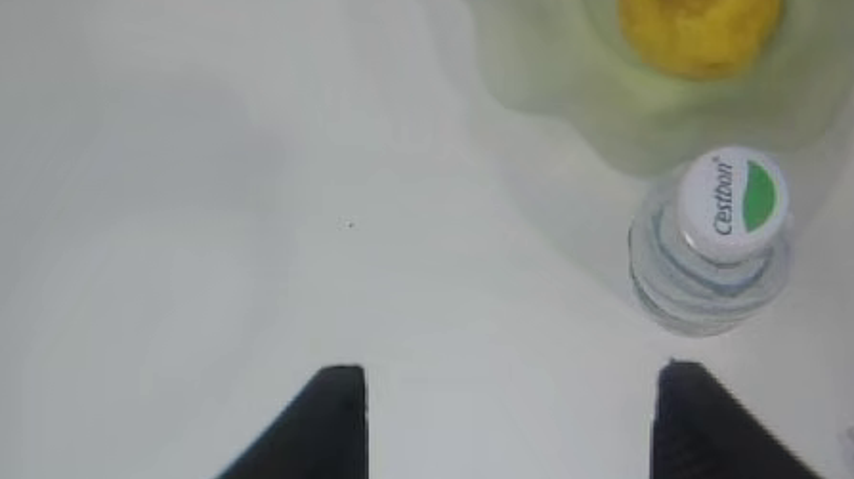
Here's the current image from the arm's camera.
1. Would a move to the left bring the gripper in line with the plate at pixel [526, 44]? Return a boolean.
False
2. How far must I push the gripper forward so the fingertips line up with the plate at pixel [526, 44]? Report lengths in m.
0.349
